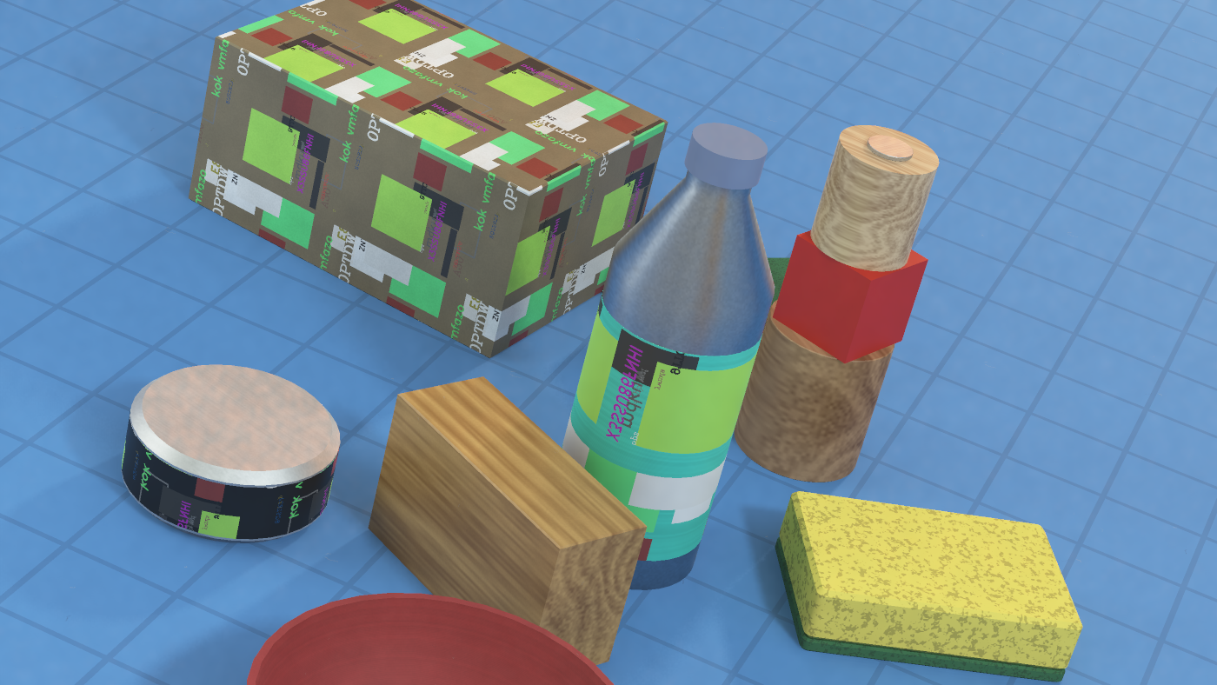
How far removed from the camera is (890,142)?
1149mm

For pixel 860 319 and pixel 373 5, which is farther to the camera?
pixel 373 5

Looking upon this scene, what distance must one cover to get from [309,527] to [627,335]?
155 mm

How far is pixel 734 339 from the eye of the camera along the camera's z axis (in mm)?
1043

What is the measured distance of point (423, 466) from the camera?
1052 millimetres

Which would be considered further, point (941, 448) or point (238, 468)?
point (941, 448)

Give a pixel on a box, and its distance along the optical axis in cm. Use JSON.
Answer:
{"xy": [423, 163], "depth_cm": 121.1}

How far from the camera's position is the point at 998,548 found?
1130mm

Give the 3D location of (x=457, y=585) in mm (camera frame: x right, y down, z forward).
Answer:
(-59, 95, 1046)

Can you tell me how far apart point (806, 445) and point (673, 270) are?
0.610ft

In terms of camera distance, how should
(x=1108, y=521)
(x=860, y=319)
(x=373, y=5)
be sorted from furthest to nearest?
(x=373, y=5) → (x=1108, y=521) → (x=860, y=319)

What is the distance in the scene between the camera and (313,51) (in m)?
1.26

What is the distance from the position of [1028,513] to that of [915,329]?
6.27 inches

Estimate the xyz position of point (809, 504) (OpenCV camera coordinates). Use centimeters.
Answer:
(8.5, 6.8, 112.6)

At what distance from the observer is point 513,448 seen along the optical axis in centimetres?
104.2

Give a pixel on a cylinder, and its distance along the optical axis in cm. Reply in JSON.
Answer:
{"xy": [873, 201], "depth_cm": 113.5}

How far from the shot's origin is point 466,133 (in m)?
1.22

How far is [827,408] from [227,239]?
30.2cm

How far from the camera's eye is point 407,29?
1.31 m
